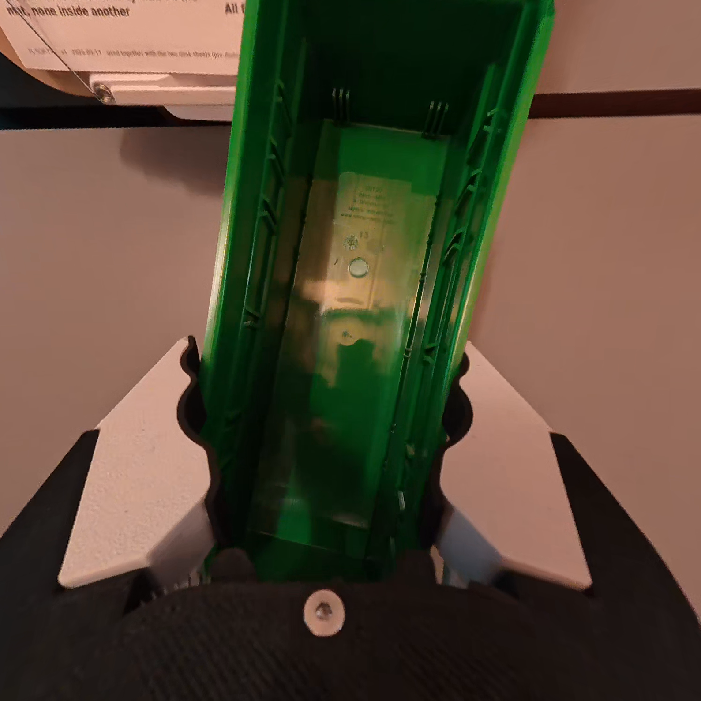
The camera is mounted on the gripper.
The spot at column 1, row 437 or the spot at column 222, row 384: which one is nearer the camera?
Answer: the spot at column 222, row 384
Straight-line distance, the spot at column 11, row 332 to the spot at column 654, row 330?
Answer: 24 inches
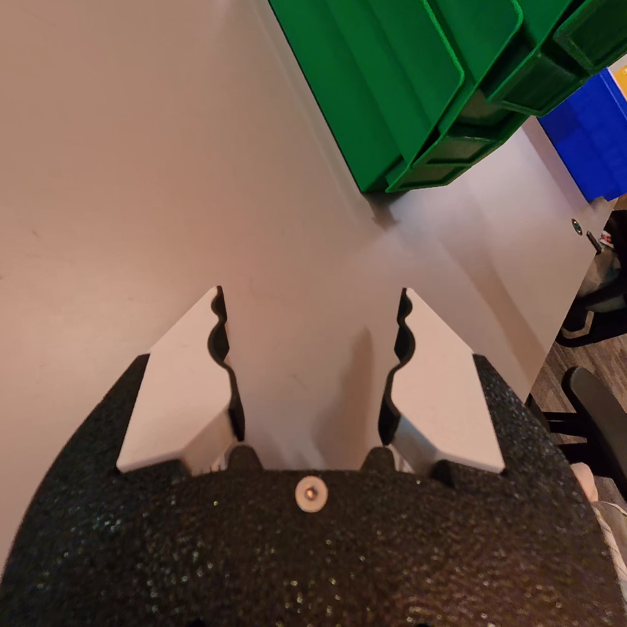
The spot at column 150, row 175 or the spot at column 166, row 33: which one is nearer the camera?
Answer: the spot at column 150, row 175
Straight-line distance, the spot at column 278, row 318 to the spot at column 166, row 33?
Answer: 9 inches
